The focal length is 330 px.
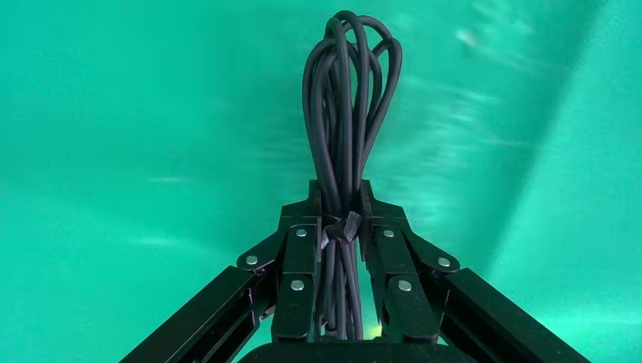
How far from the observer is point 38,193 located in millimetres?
229

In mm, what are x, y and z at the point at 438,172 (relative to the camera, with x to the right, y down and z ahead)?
(71, -8, 199)

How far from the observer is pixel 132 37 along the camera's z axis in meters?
0.197

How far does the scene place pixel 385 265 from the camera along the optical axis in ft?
0.339

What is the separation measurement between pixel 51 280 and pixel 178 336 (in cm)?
24.1

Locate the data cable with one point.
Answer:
[349,99]

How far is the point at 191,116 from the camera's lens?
0.206m

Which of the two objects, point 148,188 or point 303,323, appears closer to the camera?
point 303,323

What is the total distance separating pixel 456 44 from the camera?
182mm

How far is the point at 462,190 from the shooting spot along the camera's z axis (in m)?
0.201

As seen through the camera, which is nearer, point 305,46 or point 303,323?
point 303,323

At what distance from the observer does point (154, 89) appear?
203 millimetres

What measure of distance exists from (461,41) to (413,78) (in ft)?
0.104

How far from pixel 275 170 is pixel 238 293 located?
121 mm

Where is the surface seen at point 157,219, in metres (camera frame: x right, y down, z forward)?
(-0.112, 0.023, 0.224)

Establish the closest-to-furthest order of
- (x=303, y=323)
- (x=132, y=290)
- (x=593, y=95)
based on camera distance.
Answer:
1. (x=303, y=323)
2. (x=593, y=95)
3. (x=132, y=290)

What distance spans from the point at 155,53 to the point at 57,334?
233mm

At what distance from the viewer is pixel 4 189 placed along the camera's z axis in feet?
0.758
